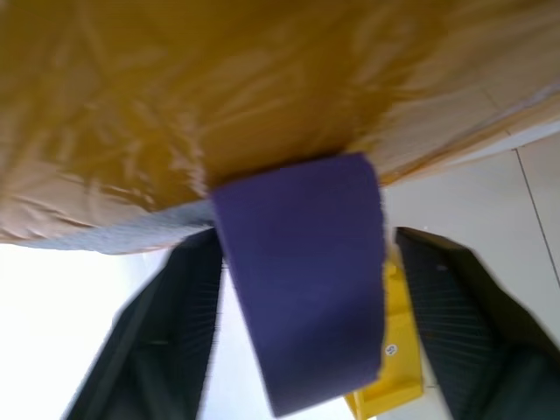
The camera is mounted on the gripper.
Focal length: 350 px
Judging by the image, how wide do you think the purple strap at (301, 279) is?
My estimate is 3.3cm.

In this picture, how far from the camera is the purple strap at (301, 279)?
Estimated at 7.5cm.

